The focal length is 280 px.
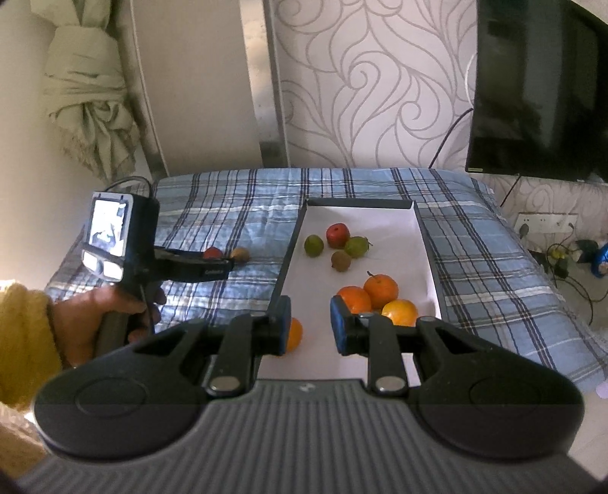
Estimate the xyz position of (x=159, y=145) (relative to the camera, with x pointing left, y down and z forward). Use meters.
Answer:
(0.400, -0.237, 0.660)

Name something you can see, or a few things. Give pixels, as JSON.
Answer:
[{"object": "yellow sleeve", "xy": [22, 338]}]

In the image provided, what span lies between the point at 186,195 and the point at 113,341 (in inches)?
16.71

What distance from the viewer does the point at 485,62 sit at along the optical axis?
439 millimetres

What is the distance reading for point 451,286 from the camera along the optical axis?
1.057 ft

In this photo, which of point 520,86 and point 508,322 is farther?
point 520,86

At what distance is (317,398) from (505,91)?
28.03 inches

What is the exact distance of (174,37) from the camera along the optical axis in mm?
488

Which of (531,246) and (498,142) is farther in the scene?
(531,246)

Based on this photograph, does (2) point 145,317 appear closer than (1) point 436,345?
No

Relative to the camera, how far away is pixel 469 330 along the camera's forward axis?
25.9 cm

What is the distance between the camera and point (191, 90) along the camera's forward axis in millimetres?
573

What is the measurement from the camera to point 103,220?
0.657 feet

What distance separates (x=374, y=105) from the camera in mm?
620

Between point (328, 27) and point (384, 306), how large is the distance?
23.09 inches

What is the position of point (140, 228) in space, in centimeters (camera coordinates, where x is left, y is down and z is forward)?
(13.7, -0.4, 20.2)

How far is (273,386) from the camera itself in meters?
0.055

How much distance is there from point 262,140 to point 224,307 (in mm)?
436
